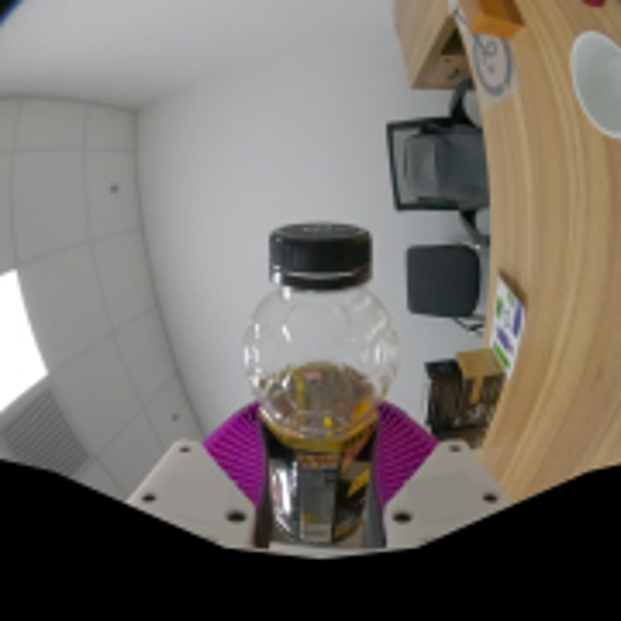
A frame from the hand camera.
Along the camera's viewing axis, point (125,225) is 69.8 in out.
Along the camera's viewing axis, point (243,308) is 79.9 in out.
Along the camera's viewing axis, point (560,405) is 11.7 in out.
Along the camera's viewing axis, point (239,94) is 58.3 in out.
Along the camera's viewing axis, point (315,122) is 58.4 in out.
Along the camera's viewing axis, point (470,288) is 54.9 in out.
